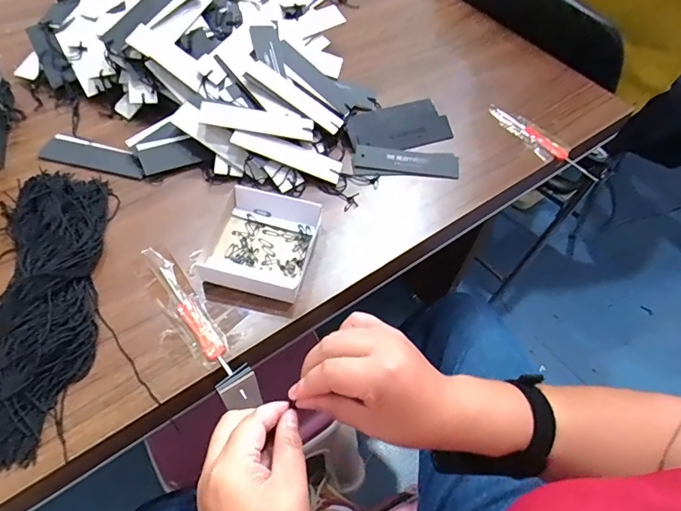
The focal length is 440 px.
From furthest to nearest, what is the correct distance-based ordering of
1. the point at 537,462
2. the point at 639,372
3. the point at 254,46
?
1. the point at 639,372
2. the point at 254,46
3. the point at 537,462

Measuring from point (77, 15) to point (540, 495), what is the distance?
75.3 centimetres

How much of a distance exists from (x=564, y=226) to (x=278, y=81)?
1.249m

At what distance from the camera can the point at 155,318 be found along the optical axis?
1.337ft

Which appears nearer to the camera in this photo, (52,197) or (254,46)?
(52,197)

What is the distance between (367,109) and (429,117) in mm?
82

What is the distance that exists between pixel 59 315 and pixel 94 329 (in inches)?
1.16

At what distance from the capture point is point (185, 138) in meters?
0.511

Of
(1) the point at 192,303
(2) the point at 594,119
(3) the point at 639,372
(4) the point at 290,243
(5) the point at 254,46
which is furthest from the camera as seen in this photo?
(3) the point at 639,372

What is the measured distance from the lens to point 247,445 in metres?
0.285

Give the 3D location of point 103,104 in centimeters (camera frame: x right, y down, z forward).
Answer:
(-29.7, -19.0, 55.8)

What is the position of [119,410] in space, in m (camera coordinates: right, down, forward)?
(-0.179, 0.126, 0.359)

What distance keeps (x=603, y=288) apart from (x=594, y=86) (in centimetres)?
87.4

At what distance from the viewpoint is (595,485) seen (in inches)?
10.32

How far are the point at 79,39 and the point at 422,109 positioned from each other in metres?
0.463

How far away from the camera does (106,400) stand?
0.364 m

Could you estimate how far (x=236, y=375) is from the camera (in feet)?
1.227

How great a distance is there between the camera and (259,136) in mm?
502

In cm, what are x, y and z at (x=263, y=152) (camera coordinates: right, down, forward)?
(-8.7, -11.6, 50.4)

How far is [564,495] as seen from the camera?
0.259 metres

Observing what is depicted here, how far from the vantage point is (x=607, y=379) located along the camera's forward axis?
1.240 metres

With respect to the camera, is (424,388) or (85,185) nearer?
(424,388)

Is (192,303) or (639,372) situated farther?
(639,372)
